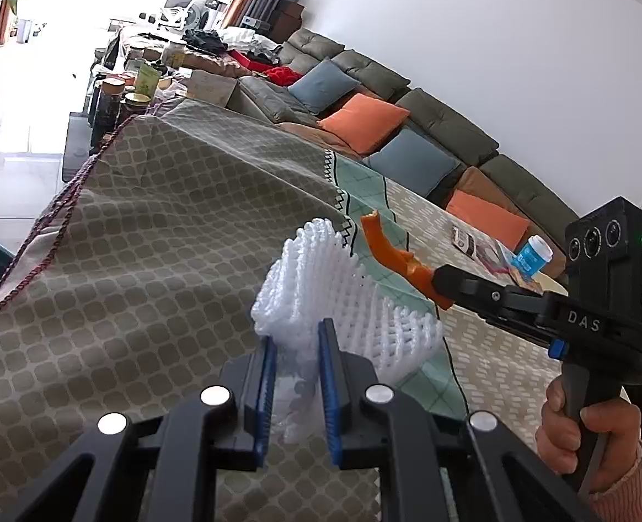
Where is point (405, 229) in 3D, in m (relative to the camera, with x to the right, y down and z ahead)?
(0.111, -0.041, 0.435)

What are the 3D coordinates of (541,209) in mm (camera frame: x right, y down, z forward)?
(1088, -234, 1396)

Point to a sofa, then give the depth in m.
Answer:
(415, 121), 1.809 m

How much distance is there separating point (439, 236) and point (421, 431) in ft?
1.482

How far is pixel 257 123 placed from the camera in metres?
0.411

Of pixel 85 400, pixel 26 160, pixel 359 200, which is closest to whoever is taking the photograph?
pixel 85 400

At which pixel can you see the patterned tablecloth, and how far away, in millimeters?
(122, 231), 188 millimeters

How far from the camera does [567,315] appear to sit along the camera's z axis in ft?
0.504

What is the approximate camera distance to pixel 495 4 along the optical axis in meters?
1.547

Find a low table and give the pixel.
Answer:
(77, 139)

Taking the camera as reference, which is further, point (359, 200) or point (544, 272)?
point (544, 272)

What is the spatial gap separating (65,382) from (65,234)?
0.094 meters

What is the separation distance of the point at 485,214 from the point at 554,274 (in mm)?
441

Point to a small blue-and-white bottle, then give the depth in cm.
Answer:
[531, 256], 56.5 cm

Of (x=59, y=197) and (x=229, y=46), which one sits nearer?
(x=59, y=197)

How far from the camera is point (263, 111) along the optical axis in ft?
5.985

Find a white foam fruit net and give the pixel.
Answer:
[326,289]

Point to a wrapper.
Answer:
(470, 242)

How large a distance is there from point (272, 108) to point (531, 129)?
148.9 centimetres

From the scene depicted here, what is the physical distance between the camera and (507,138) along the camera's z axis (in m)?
1.638

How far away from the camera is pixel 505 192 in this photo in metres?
1.503

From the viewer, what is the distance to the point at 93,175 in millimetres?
196

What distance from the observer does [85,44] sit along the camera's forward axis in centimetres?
230.2
